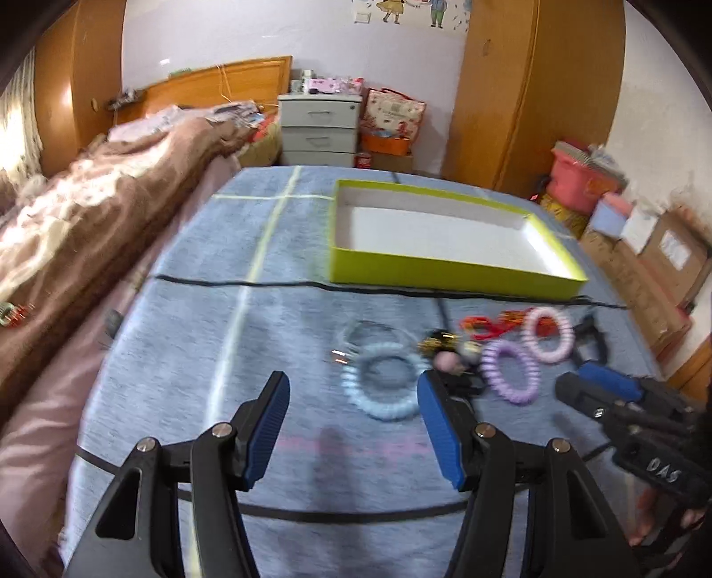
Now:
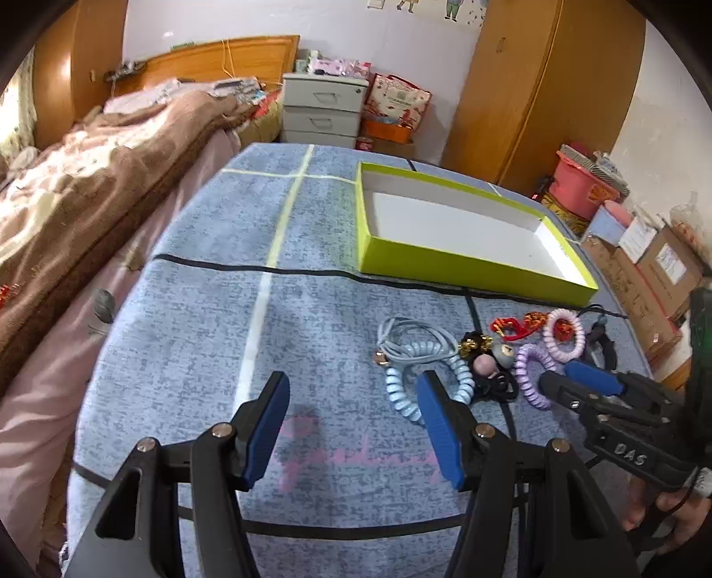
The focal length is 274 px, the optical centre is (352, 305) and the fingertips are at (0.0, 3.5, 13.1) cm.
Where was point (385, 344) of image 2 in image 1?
[345, 345]
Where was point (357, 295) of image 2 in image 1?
[324, 303]
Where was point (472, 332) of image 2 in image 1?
[435, 331]
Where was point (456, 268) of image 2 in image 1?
[427, 272]
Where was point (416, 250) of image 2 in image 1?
[384, 257]
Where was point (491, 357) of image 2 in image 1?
[455, 354]
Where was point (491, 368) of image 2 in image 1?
[453, 364]
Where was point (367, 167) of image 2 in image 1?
[346, 184]
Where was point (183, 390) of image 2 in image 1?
[170, 386]
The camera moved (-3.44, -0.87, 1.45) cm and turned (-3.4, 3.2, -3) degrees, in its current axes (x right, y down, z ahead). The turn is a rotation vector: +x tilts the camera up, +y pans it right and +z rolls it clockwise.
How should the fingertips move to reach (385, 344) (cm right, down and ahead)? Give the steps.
Match in image 1: (345, 345)
Lens distortion: small
With the camera's turn undone = (345, 345) rotated by (3.4, -3.2, 3) degrees = (328, 328)
Disparity in x = 328 − 385 = -57 px
Pixels from centre = 328 − 352 = -24 px
Depth = (focal length × move right − pixels from centre × move ahead) ÷ disparity = (274 × (-3.44) − (-24) × 1.45) ÷ (-57) = (-942.56 − (-34.8)) ÷ (-57) = -907.76 ÷ (-57) = 15.9 cm
Right of the camera = (x − centre x) × depth ÷ focal length = (385 − 352) × 15.9 ÷ 274 = 1.9 cm
Down from the camera = (y − centre y) × depth ÷ focal length = (344 − 305) × 15.9 ÷ 274 = 2.3 cm
From the fingertips = (right, down, depth) − fingertips = (1.9, 2.3, 15.9) − (0.0, 3.5, 13.1) = (1.9, -1.2, 2.8) cm
Would closing now pinch that exact spot? no
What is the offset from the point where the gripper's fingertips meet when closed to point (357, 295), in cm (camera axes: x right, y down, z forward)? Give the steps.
Match in image 1: (324, 303)
Lens distortion: small
With the camera's turn undone = (324, 303) rotated by (3.4, -3.2, 3) degrees = (309, 285)
Disparity in x = 309 − 357 = -48 px
Pixels from centre = 309 − 352 = -43 px
Depth = (focal length × move right − pixels from centre × move ahead) ÷ disparity = (274 × (-3.44) − (-43) × 1.45) ÷ (-48) = (-942.56 − (-62.35)) ÷ (-48) = -880.21 ÷ (-48) = 18.3 cm
Right of the camera = (x − centre x) × depth ÷ focal length = (357 − 352) × 18.3 ÷ 274 = 0.3 cm
Down from the camera = (y − centre y) × depth ÷ focal length = (295 − 305) × 18.3 ÷ 274 = -0.7 cm
From the fingertips = (right, down, depth) − fingertips = (0.3, -0.7, 18.3) − (0.0, 3.5, 13.1) = (0.3, -4.2, 5.2) cm
Would closing now pinch that exact spot? no
